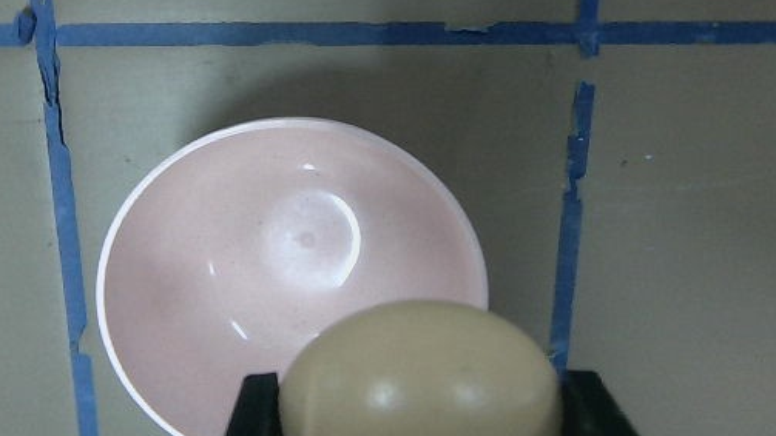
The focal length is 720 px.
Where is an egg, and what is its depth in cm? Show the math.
Location: (421, 405)
Endpoints: (281, 411), (560, 411)
Apparent size = 560 − 281 = 279 px
Real size ≈ 5.4 cm
Distance from the camera = focal length × real size ÷ apparent size = 720 × 5.4 ÷ 279 = 13.9 cm
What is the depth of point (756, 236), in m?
0.342
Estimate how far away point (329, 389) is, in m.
0.135
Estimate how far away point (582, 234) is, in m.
0.342
